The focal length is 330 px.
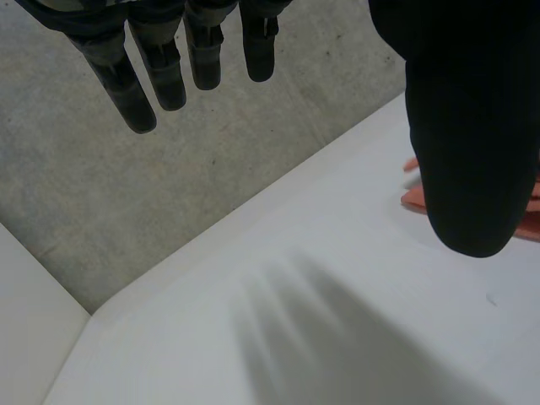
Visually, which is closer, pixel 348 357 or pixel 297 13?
pixel 348 357

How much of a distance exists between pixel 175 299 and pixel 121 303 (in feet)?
0.594

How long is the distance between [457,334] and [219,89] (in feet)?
1.821

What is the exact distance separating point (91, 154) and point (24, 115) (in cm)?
11.6

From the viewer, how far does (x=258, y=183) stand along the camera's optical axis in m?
0.659

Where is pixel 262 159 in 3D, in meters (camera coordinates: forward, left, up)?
(0.654, 0.016, 0.090)

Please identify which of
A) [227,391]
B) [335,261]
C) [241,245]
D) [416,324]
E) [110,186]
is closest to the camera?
[416,324]

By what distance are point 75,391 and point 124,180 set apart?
1.134ft

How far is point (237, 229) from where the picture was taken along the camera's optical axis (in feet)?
1.768

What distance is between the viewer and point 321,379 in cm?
19.9

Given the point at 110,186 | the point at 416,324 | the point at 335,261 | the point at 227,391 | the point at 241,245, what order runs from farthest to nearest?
the point at 110,186, the point at 241,245, the point at 335,261, the point at 227,391, the point at 416,324

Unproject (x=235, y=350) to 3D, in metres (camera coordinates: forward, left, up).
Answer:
(0.269, 0.028, -0.118)

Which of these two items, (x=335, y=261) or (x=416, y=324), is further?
(x=335, y=261)

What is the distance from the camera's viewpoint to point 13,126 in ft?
1.780

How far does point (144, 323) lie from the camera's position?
42.4cm

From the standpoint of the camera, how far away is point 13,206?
0.562m

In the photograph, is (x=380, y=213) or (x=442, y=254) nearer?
(x=442, y=254)

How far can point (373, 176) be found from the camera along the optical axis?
41.4 centimetres

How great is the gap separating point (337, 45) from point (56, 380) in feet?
2.352

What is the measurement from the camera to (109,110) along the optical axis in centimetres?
57.3

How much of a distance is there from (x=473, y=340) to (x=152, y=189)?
0.559 meters

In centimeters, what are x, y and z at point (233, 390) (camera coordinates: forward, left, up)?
(23.1, 2.6, -13.0)

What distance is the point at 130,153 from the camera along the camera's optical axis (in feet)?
1.949
